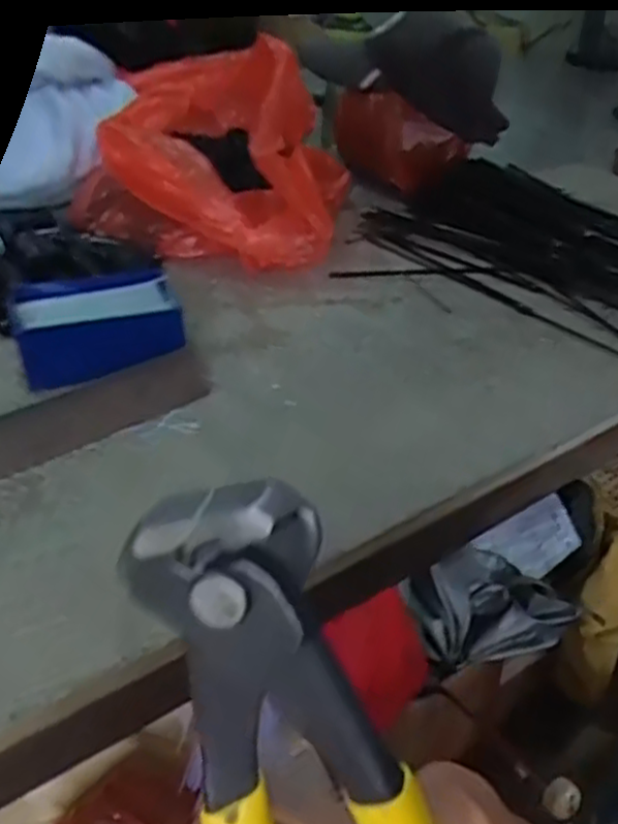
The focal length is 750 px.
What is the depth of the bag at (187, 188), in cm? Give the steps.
Edge pixels: (77, 190), (347, 190)
True span ≈ 28.4 cm
Span in the image = 347 − 77 = 270 px
Depth = focal length × true span / span in the image = 750 × 28.4 / 270 = 78.9 cm
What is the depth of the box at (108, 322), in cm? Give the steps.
Edge pixels: (14, 340), (183, 318)
True span ≈ 12.4 cm
Span in the image = √((183 − 14)² + (340 − 318)²) = 170 px
Depth = focal length × true span / span in the image = 750 × 12.4 / 170 = 54.7 cm
